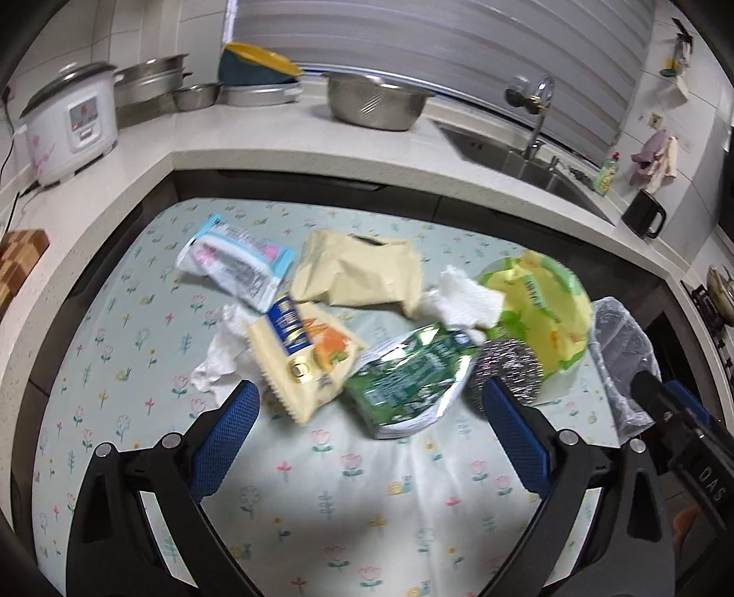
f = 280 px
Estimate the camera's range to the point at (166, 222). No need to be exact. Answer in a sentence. The distance from the camera to the point at (166, 222) is 35 centimetres.
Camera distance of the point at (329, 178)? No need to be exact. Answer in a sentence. The distance between the lens and the point at (329, 178) is 44 centimetres.
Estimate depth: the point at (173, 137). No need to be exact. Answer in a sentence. The distance between the camera and the point at (173, 137) comes out to 41 centimetres.
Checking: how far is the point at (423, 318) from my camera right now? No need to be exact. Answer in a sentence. The picture puts the point at (423, 318) at a depth of 30 centimetres.
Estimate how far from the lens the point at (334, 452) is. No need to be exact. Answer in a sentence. The range from the camera to the point at (334, 452) is 19 centimetres.
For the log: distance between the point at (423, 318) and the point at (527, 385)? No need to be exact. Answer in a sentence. The actual distance between the point at (423, 318) and the point at (527, 385) is close to 13 centimetres.
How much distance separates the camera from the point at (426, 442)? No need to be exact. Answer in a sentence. From where the picture was taken, the point at (426, 442) is about 21 centimetres away.
